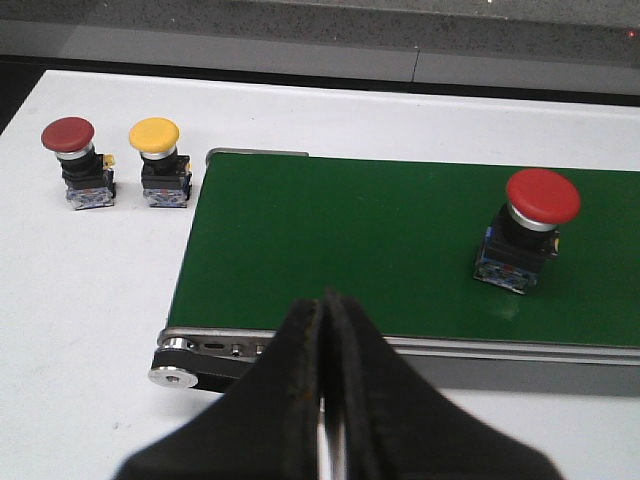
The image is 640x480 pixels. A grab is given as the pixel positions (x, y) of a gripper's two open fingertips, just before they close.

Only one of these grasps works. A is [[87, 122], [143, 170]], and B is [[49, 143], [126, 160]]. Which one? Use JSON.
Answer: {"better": "B", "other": "slips"}

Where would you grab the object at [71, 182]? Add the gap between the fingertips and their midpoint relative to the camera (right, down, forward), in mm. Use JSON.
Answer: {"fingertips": [[43, 160], [116, 161]], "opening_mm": 58, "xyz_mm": [-196, -46, 402]}

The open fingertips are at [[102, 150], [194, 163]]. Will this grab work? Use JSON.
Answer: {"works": false, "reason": "blocked"}

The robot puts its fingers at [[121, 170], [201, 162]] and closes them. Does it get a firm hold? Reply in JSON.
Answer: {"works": true}

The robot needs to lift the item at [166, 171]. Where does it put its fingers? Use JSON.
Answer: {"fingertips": [[127, 158], [196, 163]]}

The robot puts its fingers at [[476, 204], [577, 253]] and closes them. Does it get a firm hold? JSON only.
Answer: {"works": true}

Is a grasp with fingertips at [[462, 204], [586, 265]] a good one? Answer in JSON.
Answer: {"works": true}

